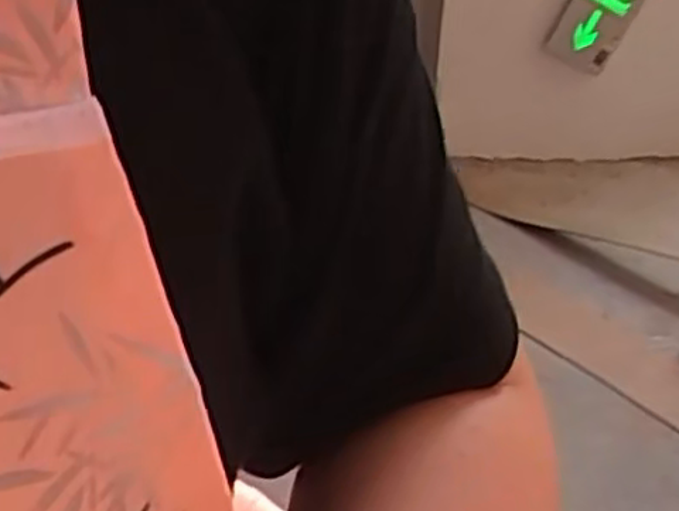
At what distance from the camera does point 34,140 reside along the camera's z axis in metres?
0.185

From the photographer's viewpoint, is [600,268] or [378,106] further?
[600,268]

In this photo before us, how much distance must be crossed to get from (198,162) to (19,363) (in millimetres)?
57

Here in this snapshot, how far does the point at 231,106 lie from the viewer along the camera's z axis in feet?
0.701

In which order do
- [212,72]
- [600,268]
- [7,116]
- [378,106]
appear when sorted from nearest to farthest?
[7,116] → [212,72] → [378,106] → [600,268]

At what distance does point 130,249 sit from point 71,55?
0.131 ft

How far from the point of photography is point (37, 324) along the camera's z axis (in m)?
0.185

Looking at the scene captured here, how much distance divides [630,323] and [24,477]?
4.543ft

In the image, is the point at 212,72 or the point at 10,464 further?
the point at 212,72

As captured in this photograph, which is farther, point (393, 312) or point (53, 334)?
point (393, 312)

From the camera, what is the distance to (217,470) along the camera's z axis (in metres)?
0.218

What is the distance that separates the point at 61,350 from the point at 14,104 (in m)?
0.048

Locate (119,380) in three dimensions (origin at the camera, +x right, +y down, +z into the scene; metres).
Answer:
(-0.044, 0.025, 0.194)

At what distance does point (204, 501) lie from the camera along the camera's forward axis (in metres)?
0.218

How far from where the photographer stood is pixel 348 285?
262mm

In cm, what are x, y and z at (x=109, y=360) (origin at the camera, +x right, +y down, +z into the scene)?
(-4.6, 2.1, 19.3)

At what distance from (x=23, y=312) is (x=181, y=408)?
0.041 meters

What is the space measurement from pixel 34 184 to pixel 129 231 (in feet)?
0.066

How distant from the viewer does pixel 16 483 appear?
18.4 centimetres

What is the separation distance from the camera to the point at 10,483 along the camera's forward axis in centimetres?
18.4

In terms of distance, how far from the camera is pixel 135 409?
0.646ft

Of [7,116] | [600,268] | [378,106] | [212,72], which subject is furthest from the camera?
[600,268]

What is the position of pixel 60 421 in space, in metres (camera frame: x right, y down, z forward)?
(-0.054, 0.032, 0.188)
